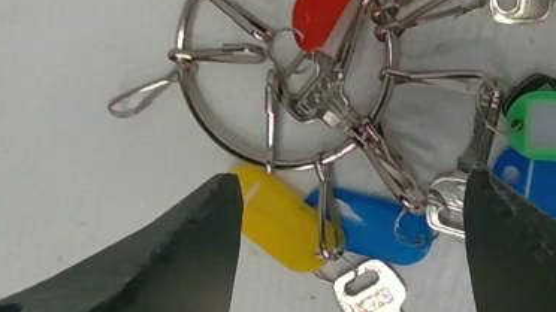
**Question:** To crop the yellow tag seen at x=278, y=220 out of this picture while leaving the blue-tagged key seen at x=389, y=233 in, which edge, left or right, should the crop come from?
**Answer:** left

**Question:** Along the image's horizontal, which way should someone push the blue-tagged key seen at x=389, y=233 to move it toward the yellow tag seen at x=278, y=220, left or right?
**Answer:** left

